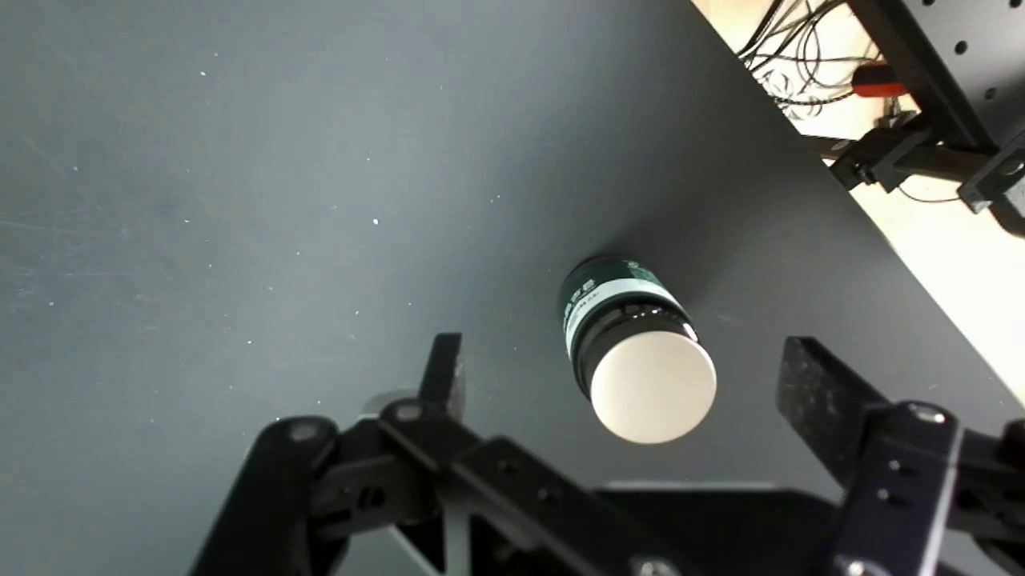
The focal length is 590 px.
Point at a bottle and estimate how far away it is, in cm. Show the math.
Position in the image: (629, 313)
Edge pixels: (574, 378), (690, 319)
Apparent size = √((690 - 574)² + (378 - 319)²) = 130 px
Real size ≈ 6.2 cm
Depth = focal length × real size / apparent size = 590 × 6.2 / 130 = 28.1 cm
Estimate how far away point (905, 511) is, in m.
0.082
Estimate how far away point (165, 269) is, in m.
0.363
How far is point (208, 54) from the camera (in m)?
0.324
